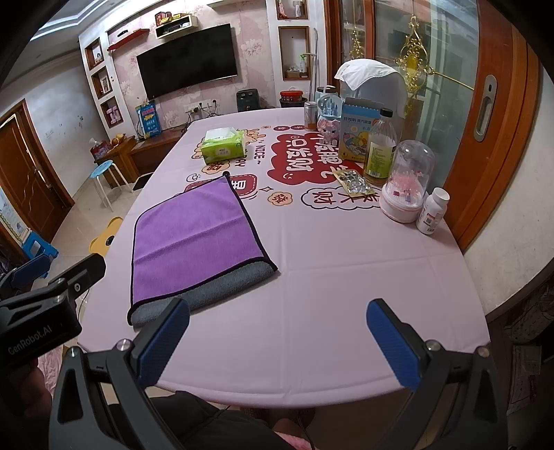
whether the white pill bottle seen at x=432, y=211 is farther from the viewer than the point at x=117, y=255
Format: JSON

{"value": false}

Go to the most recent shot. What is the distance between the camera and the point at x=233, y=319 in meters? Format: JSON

{"value_m": 0.322}

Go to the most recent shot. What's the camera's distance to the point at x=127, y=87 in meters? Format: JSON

{"value_m": 1.547}

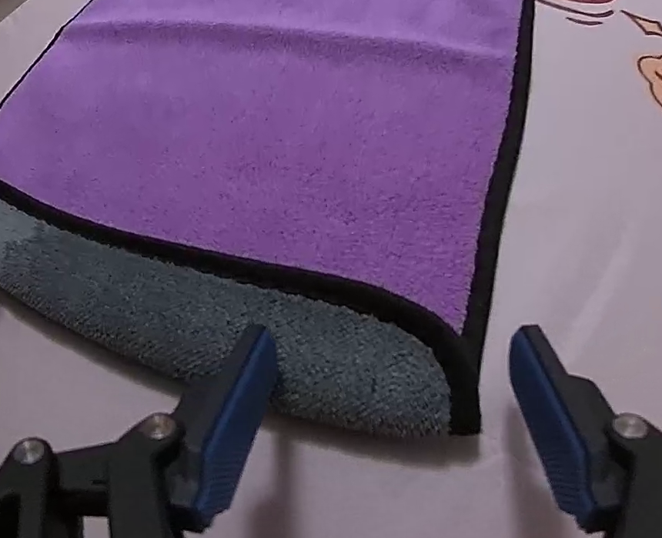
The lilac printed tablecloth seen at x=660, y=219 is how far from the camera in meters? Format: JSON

{"value_m": 0.150}

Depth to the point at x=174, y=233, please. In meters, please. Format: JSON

{"value_m": 0.173}

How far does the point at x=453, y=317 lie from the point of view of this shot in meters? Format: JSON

{"value_m": 0.145}

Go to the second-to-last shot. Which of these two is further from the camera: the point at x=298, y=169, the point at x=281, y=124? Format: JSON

{"value": "point at x=281, y=124"}

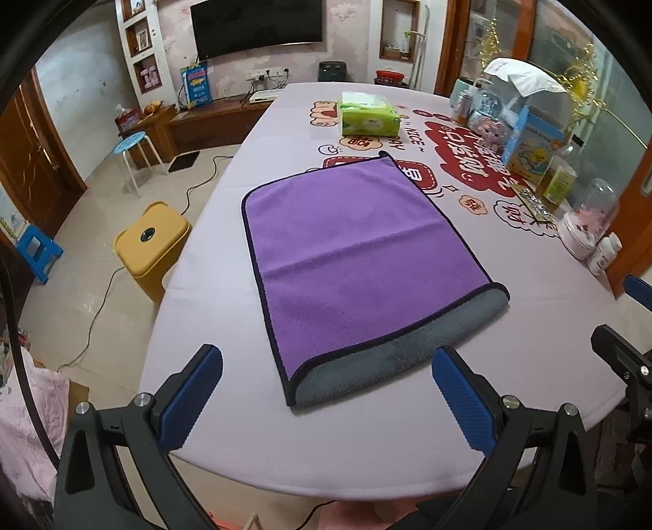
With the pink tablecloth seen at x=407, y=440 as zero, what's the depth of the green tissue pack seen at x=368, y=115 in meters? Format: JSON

{"value_m": 0.256}

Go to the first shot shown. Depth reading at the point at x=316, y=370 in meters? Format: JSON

{"value_m": 0.261}

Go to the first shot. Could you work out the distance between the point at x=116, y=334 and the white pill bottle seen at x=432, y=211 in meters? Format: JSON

{"value_m": 0.687}

